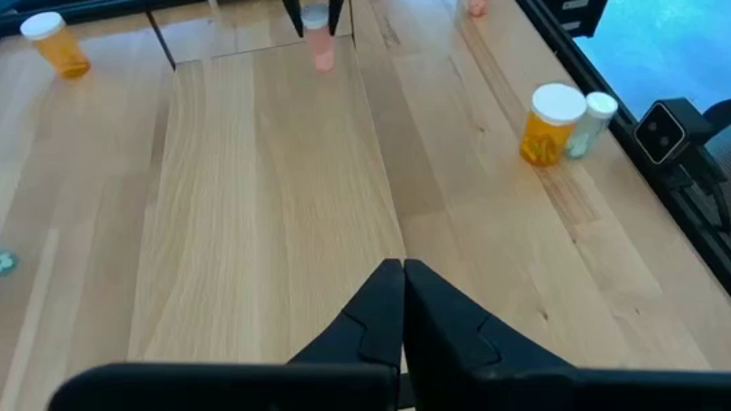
<question>What move do the gripper fingers need, in their own frame, to reach the pink bottle @ [315, 12] in centimetres? Round it. Spell it out.</question>
<answer>left by five centimetres, up by nine centimetres and forward by thirty-two centimetres</answer>
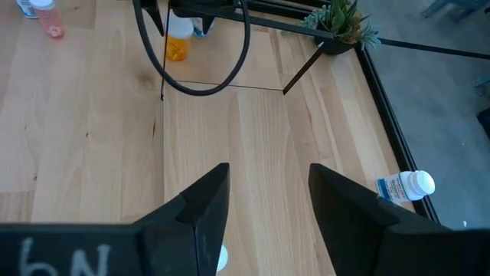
<question>What move do the gripper fingers need, in their own frame, to reach the white bottle cap @ [424, 186] in centimetres? Round it. Spell it out.</question>
<answer>right by twenty-eight centimetres, down by sixteen centimetres and forward by twenty-six centimetres</answer>
